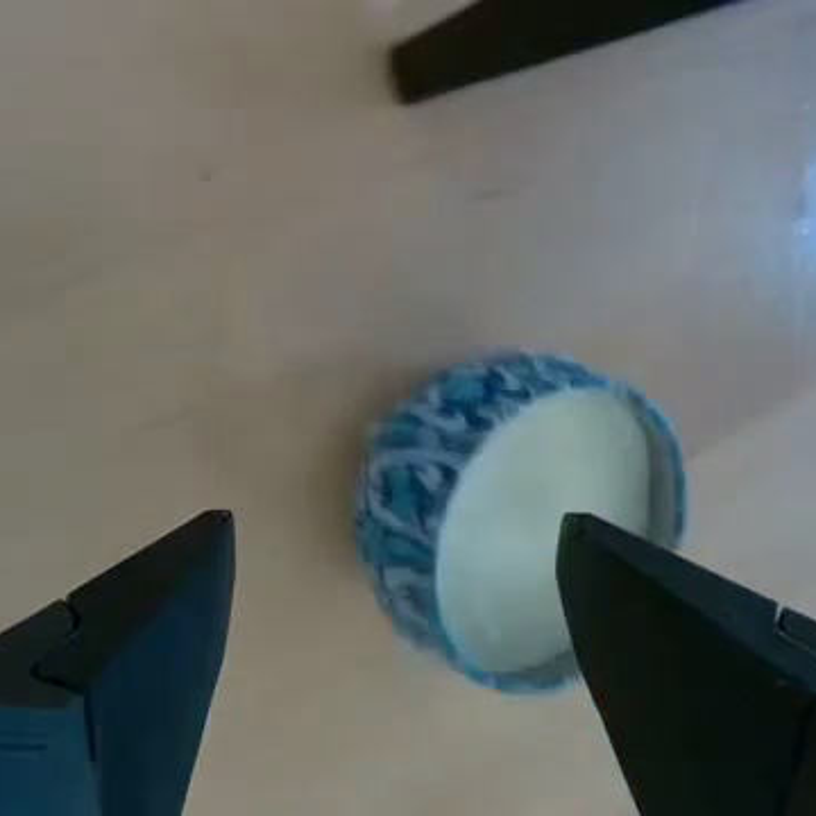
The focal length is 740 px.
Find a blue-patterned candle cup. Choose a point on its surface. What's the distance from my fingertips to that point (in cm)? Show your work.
Where the fingertips would meet: pixel (394, 543), depth ≈ 11.0 cm
Blue-patterned candle cup: pixel (524, 443), depth ≈ 12.9 cm
Forward = object depth - fingertip depth = 12.9 - 11.0 = 1.9 cm
Right of the fingertips ≈ 2.5 cm
Down from the fingertips ≈ -1.4 cm
Total distance = √(forward² + right² + down²) = √(1.9² + 2.5² + (-1.4)²) = 3.4 cm
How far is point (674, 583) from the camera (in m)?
0.080
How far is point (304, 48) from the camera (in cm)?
13.0
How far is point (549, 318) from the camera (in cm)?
16.3
